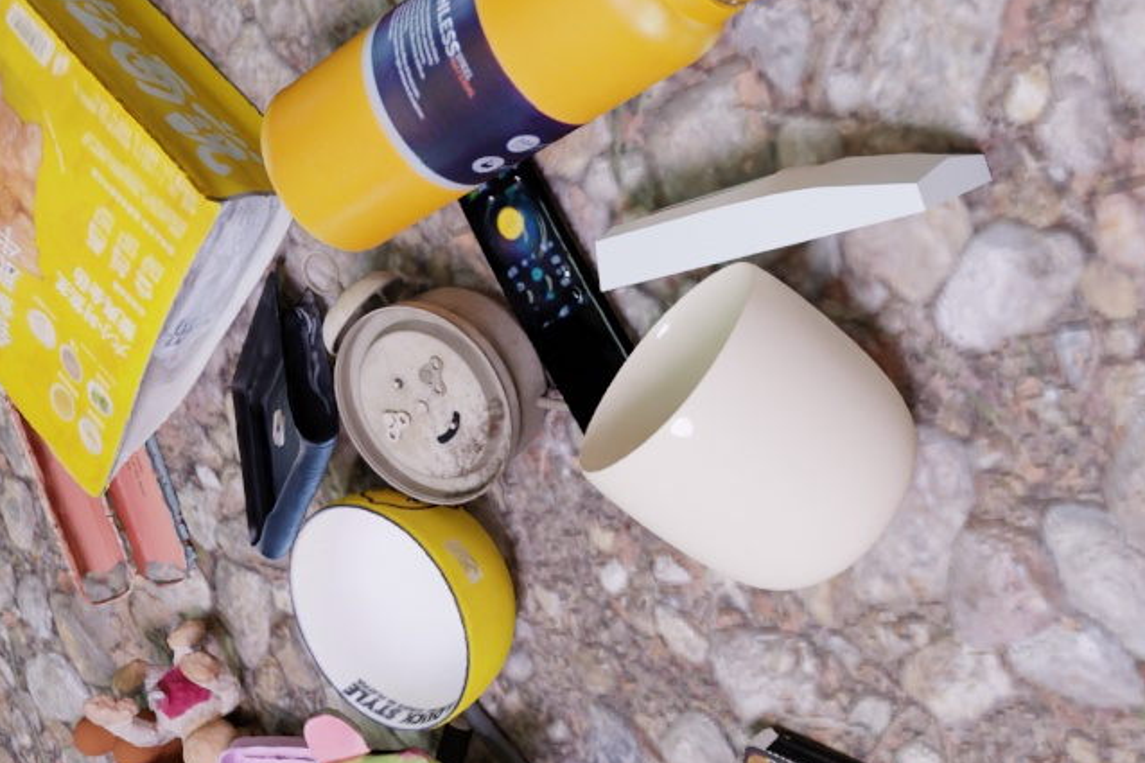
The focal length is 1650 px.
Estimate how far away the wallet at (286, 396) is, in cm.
80.4
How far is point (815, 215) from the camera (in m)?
0.58
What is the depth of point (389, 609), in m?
0.76
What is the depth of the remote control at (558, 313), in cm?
69.4
